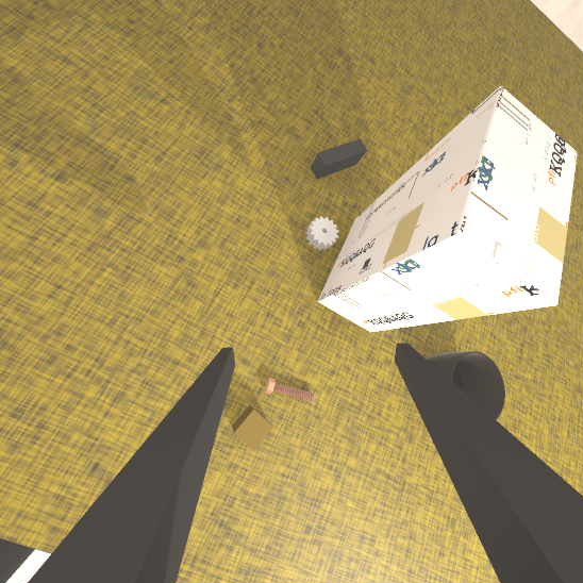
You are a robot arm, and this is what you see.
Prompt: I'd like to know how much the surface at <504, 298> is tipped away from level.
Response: approx. 90 deg

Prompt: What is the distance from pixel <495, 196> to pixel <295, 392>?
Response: approx. 21 centimeters

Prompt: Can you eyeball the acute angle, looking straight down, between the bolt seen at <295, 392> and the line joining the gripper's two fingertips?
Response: approx. 17 deg

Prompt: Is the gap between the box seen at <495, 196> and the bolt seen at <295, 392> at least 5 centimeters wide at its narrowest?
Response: yes

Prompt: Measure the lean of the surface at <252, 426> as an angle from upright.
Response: approx. 90 deg

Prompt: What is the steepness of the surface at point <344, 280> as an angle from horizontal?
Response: approx. 90 deg

